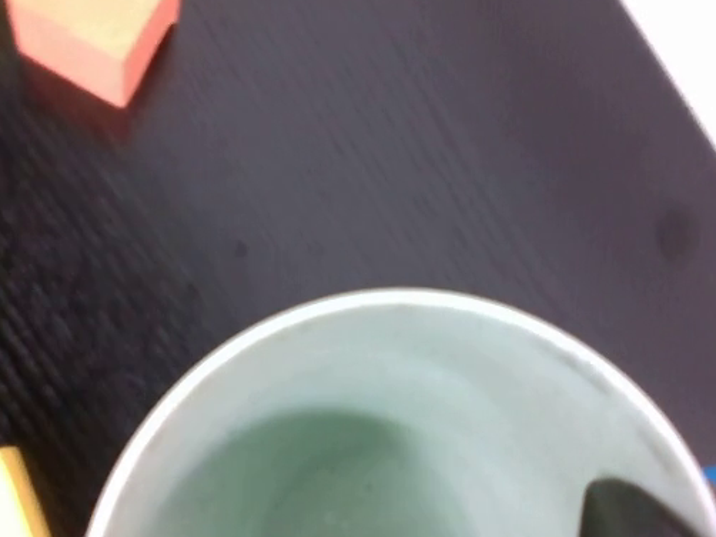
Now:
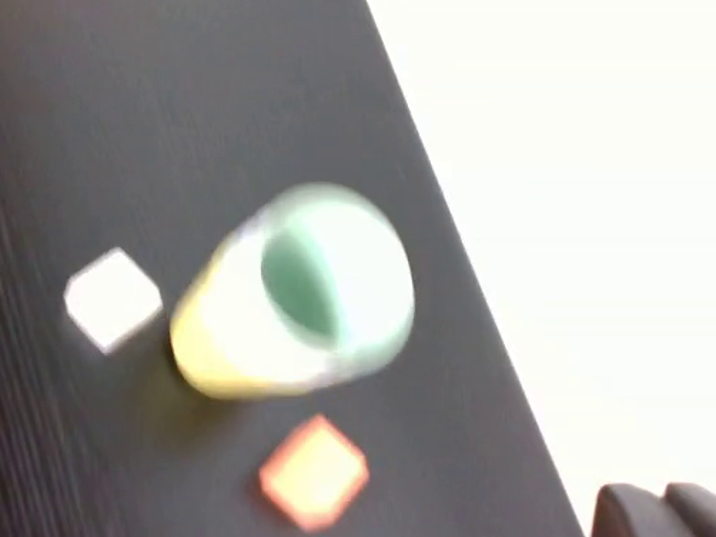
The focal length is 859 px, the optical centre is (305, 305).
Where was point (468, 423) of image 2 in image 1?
out of view
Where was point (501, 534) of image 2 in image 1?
[453, 82]
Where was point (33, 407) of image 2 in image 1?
out of view
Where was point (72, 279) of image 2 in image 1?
out of view
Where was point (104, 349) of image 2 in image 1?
out of view
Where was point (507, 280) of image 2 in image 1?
out of view
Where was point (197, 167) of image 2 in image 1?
out of view
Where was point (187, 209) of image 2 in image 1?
out of view
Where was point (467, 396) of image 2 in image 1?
out of view
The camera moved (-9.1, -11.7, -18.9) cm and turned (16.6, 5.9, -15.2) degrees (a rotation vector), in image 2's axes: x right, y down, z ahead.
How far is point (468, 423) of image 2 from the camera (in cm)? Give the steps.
In image 1: out of view, so can't triangulate
Depth by eye ≈ 55.2 cm
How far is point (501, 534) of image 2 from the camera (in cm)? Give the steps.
In image 1: (453, 82)
Lens distortion: small
Without the rotation = (453, 82) rotated by (-16.6, -5.9, 15.2) degrees = (380, 367)
Shift in y = 367 − 534 = -167 px
Pixels from centre = 367 − 305 = 62 px
Depth = (focal length × move down − pixels from centre × move ahead) / shift = (859 × (-11.7) − 62 × (-18.9)) / (-167) = (-10050.3 − (-1171.8)) / (-167) = -8878.5 / (-167) = 53.2 cm
